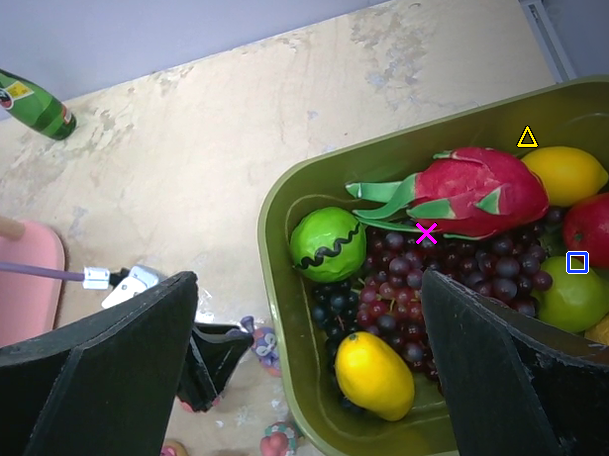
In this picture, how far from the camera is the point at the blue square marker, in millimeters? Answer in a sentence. It's roughly 374 mm from the lens.
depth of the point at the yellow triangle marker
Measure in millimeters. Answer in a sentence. I'd estimate 405 mm.
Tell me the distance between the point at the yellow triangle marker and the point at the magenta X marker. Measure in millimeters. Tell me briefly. 150 mm or so.
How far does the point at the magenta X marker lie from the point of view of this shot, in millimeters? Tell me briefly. About 402 mm from the camera.
